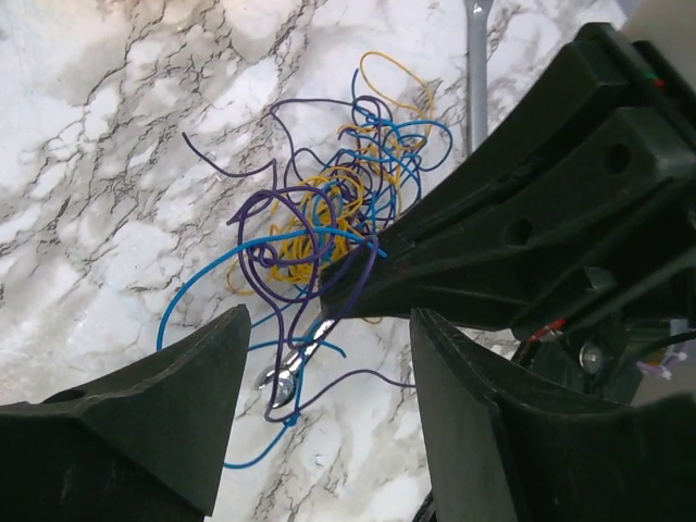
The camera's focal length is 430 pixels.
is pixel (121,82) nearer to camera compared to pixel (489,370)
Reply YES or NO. NO
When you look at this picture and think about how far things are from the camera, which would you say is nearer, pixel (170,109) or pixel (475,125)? pixel (170,109)
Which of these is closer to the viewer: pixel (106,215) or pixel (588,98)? pixel (588,98)
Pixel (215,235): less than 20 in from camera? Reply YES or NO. YES
